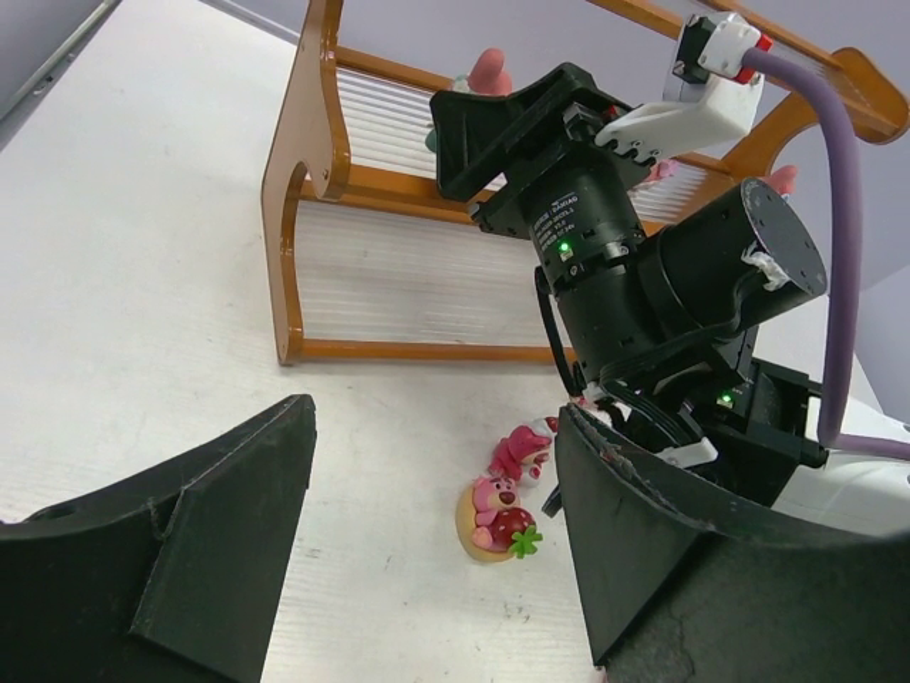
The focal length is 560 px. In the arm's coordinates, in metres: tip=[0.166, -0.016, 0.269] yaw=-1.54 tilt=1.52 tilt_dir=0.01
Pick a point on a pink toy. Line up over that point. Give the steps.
Pink toy: pixel (522, 451)
Going straight down, the gripper lands at: (259, 597)
Offset right in the image ≈ 0.170 m
Offset up in the image ≈ 0.118 m
Image right, in the arm's axes = (cos(yaw), sin(yaw)) = (cos(-1.54), sin(-1.54)) = (0.031, -1.000)
Image up, in the arm's axes = (-sin(yaw), cos(yaw)) = (1.000, 0.031)
Move = offset right * image right + offset up * image up = 0.170 * (0.031, -1.000) + 0.118 * (1.000, 0.031) = (0.123, -0.166) m
Target = tip + move = (0.166, -0.016) + (0.123, -0.166) = (0.289, -0.182) m
Distance to move = sqrt(0.123^2 + (-0.166)^2) = 0.207 m
Lined up already (within 0.02 m)? 0.207 >= 0.02, so no
